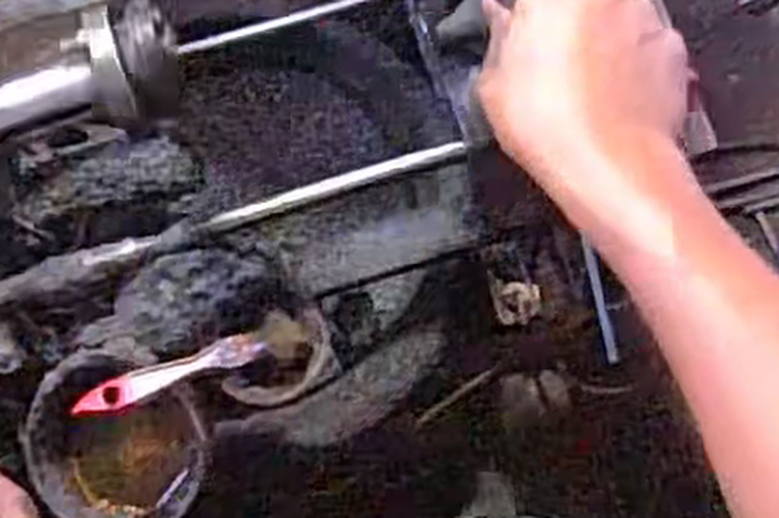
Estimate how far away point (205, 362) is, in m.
0.695
